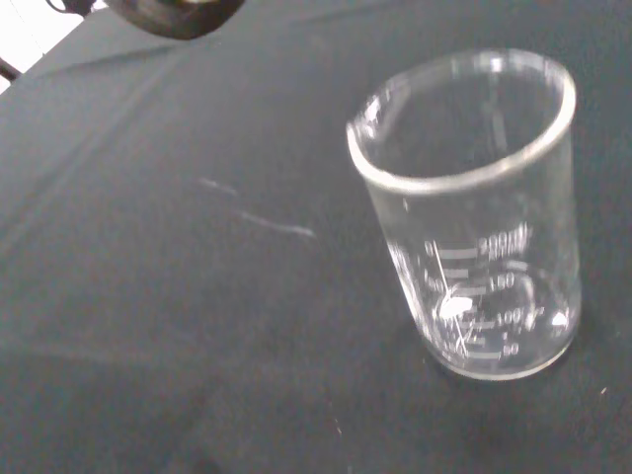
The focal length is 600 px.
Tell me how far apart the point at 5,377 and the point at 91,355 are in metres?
0.054

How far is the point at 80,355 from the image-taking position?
32.2 cm

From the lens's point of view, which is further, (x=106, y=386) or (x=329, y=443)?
(x=106, y=386)

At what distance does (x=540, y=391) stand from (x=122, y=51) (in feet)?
1.899

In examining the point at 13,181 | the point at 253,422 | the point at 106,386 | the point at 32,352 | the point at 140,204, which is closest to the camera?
the point at 253,422

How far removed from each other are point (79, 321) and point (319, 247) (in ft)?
0.473

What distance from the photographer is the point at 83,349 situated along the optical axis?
1.066ft

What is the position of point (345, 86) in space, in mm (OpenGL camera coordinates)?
(19, 108, -429)

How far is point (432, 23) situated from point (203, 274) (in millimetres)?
261

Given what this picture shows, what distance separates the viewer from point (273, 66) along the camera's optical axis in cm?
49.5

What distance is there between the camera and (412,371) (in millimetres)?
245

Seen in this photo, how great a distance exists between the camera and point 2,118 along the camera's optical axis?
2.061 ft

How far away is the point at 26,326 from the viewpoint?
14.04 inches

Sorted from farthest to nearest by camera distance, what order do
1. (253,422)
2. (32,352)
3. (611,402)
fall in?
(32,352) → (253,422) → (611,402)

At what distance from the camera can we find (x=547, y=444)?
0.208 meters

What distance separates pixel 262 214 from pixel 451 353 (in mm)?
158

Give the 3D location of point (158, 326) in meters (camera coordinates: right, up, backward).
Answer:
(-0.084, -0.046, -0.317)

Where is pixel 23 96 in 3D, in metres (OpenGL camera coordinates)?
(-0.319, 0.153, -0.658)

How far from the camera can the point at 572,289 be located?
0.740ft

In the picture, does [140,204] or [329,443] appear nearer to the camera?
[329,443]

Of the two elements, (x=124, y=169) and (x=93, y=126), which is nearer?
(x=124, y=169)

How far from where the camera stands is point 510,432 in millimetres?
215

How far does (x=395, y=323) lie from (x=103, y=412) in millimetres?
145
